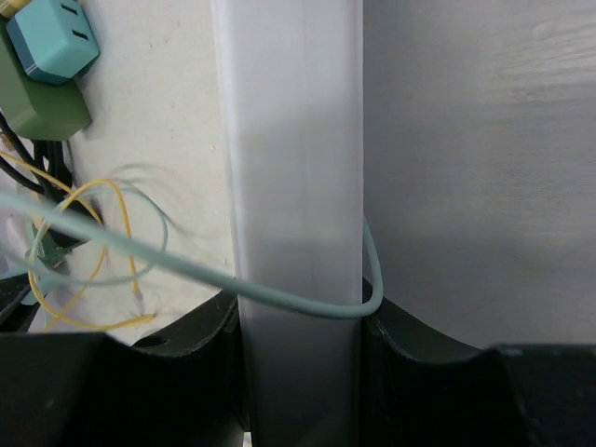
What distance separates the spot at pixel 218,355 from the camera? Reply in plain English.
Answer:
Relative to the camera, the spot at pixel 218,355 sits at a depth of 0.069 meters.
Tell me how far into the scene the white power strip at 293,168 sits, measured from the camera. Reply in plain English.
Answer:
The image puts the white power strip at 293,168 at a depth of 0.077 meters.
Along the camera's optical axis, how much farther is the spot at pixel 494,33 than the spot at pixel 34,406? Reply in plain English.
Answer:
Relative to the spot at pixel 34,406, the spot at pixel 494,33 is further back by 0.075 meters.
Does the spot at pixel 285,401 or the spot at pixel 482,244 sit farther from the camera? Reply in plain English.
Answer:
Given the spot at pixel 285,401 and the spot at pixel 482,244, the farther one from the lens is the spot at pixel 482,244.
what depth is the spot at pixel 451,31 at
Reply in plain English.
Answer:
From the lens, the spot at pixel 451,31 is about 0.112 meters away.
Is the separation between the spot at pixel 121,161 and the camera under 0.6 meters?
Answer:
Yes.
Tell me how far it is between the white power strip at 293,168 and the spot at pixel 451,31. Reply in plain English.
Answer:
In the real scene, the white power strip at 293,168 and the spot at pixel 451,31 are separated by 0.076 meters, point to point.
